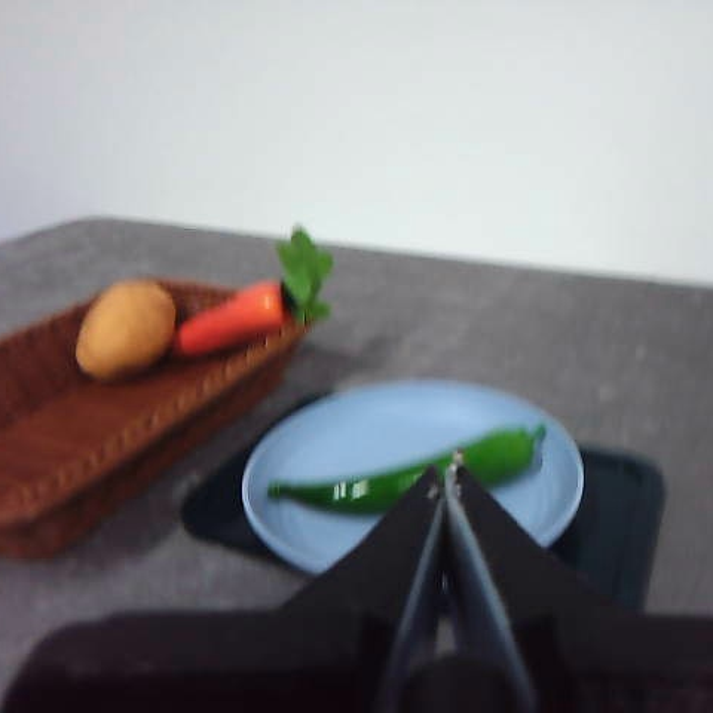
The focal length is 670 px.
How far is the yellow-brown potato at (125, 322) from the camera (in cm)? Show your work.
Real size ~ 7.5 cm
Edge pixels: (125, 281), (125, 376)
Size in pixels = 376 - 281 = 95 px
Distance = focal length * real size / size in pixels = 670 * 7.5 / 95 = 52.9 cm
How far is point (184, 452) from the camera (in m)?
0.45
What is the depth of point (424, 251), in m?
0.83
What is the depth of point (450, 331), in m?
0.63
